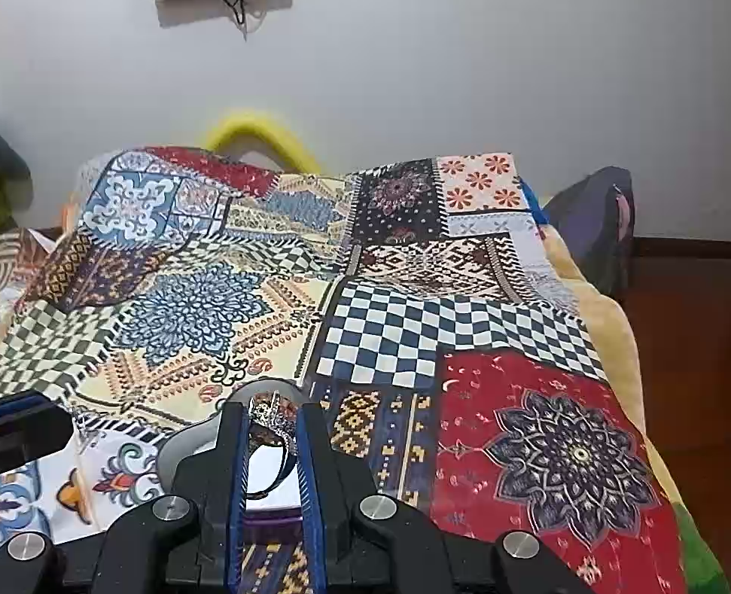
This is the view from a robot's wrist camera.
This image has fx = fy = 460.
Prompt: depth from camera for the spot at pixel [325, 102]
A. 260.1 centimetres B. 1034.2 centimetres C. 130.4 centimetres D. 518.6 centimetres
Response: C. 130.4 centimetres

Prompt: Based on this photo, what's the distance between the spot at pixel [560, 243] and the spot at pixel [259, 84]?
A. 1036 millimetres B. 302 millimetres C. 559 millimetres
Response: A. 1036 millimetres

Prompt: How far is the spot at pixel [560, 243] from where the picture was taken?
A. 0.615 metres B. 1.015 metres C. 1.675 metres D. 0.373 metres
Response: A. 0.615 metres

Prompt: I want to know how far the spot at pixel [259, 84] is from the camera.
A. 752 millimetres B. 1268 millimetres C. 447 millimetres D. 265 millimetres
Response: B. 1268 millimetres

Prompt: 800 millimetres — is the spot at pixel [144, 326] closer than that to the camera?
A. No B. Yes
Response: B. Yes

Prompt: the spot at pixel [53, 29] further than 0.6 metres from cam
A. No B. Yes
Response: B. Yes

